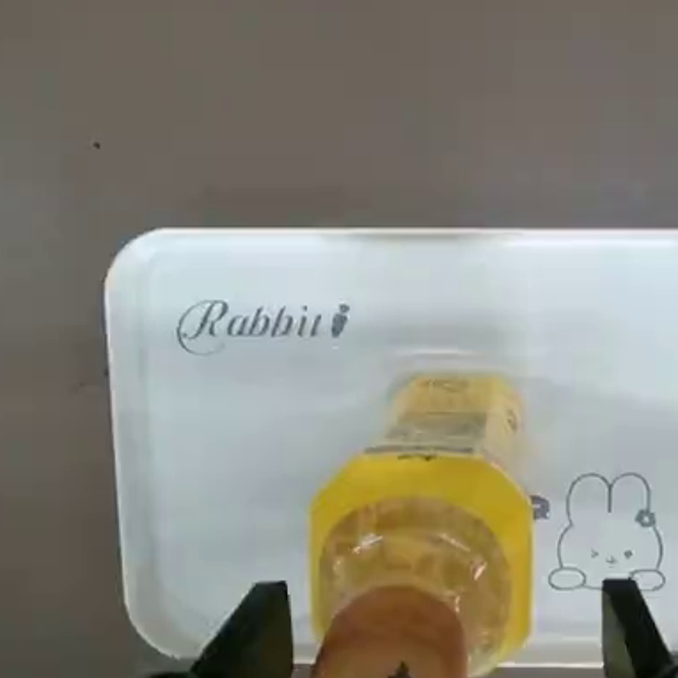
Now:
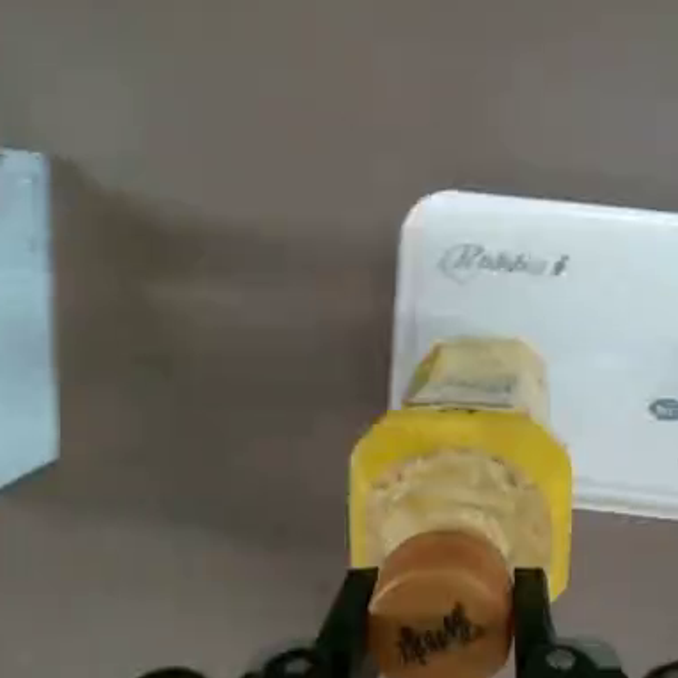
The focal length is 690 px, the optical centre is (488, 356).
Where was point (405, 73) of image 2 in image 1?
[91, 73]
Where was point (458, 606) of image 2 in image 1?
moved
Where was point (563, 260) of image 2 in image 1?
[343, 311]
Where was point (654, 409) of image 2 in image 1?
hidden
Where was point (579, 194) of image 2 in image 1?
[352, 216]
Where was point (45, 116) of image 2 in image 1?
out of view
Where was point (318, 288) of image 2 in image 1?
[8, 384]
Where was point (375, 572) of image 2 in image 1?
on the gripper
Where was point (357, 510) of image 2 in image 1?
moved
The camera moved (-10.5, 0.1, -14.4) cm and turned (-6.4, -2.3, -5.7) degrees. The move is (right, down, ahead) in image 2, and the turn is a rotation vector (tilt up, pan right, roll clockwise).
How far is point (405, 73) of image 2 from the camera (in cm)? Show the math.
Match in image 1: (91, 73)
Lens distortion: small
Without the rotation = (91, 73) rotated by (6.4, 2.3, 5.7) degrees = (140, -53)
Disparity in x = 140 − 405 = -265 px
Pixels from centre = 140 − 488 = -348 px
Depth = (focal length × move right − pixels from centre × move ahead) / disparity = (690 × (-10.5) − (-348) × (-14.4)) / (-265) = (-7245 − 5011.2) / (-265) = -12256.2 / (-265) = 46.2 cm
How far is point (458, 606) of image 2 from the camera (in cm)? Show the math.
Match in image 1: it moved, so can't triangulate
Estimated depth ≈ 13.1 cm
